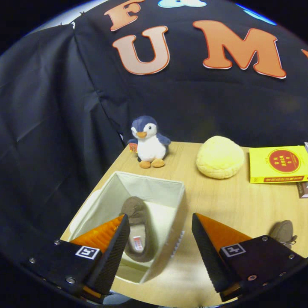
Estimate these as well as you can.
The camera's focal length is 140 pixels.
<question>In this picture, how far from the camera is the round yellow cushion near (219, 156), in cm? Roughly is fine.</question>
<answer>I'd estimate 42 cm.</answer>
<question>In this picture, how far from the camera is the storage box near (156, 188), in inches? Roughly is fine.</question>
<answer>That's 14 in.</answer>
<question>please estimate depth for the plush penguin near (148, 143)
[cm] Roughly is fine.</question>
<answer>Looks like 56 cm.</answer>
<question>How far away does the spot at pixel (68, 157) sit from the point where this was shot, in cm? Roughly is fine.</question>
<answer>Depth: 83 cm.</answer>
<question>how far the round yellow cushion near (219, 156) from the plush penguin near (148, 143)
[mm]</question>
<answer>It comes to 280 mm.</answer>
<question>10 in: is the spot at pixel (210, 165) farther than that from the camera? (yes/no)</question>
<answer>Yes.</answer>
